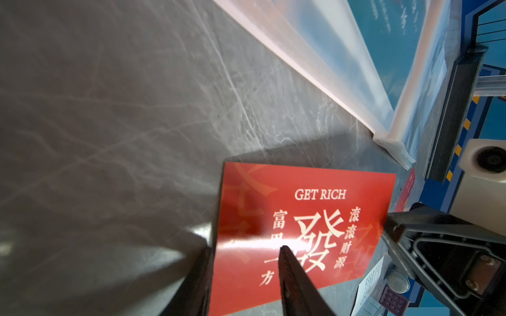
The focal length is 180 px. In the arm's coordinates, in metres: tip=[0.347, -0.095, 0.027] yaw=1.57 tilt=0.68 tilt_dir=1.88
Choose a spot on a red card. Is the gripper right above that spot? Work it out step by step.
Red card: pixel (319, 211)
Where the gripper would land: (240, 247)
Offset right in the picture ~ 0.055 m
Offset up in the picture ~ 0.008 m
Picture right, in the arm's axes = (cos(yaw), sin(yaw)) = (cos(1.57), sin(1.57)) = (0.001, 1.000)
Picture up, in the arm's axes = (-sin(yaw), cos(yaw)) = (-1.000, 0.001)
Move = offset right * picture right + offset up * picture up = 0.055 * (0.001, 1.000) + 0.008 * (-1.000, 0.001) = (-0.008, 0.055) m
Goal = tip + move = (0.347, -0.095) + (-0.008, 0.055) = (0.339, -0.040) m
Distance to move = sqrt((-0.008)**2 + 0.055**2) = 0.056 m
Lined up (within 0.02 m)? 0.056 >= 0.02, so no
